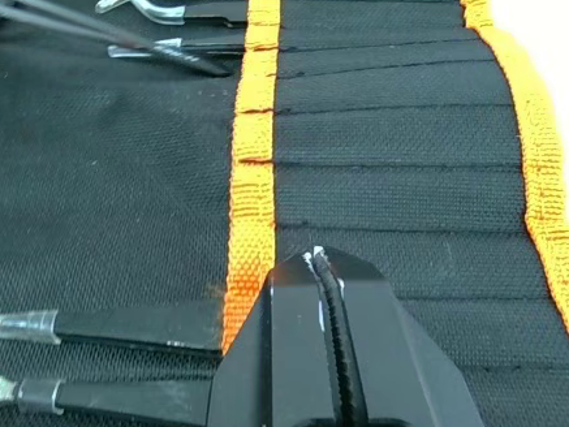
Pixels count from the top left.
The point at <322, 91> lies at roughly 0.139 meters from the camera.
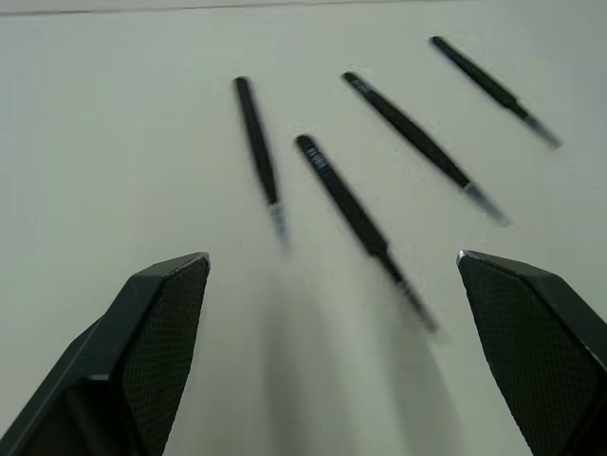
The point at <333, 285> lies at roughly 0.132 meters from the camera.
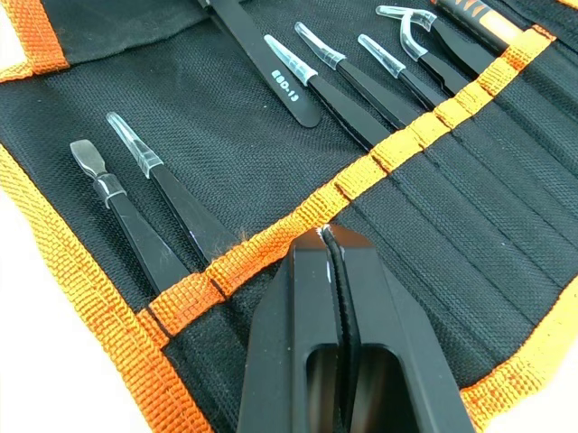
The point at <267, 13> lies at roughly 0.153 meters from the camera.
